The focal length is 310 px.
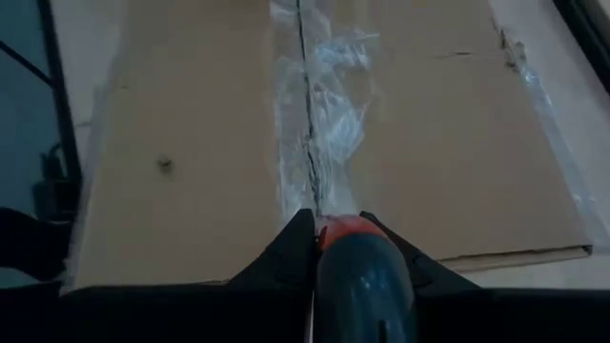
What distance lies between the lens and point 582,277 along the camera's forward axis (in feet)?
1.098

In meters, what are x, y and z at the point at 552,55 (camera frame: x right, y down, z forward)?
(0.340, -0.163, 0.427)

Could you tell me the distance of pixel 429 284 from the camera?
61 mm

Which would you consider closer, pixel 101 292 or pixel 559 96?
pixel 101 292

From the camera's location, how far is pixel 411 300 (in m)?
0.058

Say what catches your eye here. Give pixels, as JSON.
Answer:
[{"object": "red-handled cutter", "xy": [344, 232]}]

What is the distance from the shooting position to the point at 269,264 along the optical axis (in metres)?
0.069

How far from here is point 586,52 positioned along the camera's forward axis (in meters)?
0.426

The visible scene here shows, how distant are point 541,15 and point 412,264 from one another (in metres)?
0.543

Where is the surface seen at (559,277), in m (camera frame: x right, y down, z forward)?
(0.272, 0.114, 0.333)

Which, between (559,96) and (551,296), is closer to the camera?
(551,296)

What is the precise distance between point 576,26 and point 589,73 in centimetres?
7.4

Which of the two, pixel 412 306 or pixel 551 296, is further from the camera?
pixel 412 306

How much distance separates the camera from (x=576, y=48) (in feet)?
1.403

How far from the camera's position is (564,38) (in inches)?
16.98

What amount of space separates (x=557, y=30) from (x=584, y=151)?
177mm

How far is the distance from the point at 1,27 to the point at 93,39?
14.7 cm

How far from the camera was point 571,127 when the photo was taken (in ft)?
1.331
